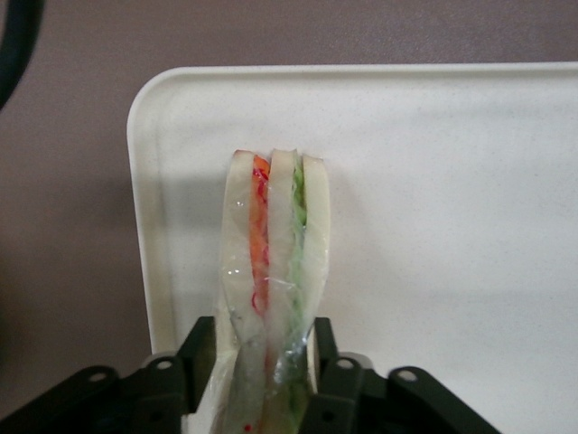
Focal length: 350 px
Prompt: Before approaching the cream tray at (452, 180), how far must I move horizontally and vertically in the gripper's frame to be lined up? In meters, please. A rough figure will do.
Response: right 0.10, up 0.07

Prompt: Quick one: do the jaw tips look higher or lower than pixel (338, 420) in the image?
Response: higher

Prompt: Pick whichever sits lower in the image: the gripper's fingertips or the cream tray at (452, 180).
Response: the gripper's fingertips

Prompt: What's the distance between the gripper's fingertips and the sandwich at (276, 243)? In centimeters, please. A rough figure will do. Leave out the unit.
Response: 4

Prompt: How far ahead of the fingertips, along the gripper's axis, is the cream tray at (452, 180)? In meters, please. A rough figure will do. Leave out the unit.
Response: 0.03

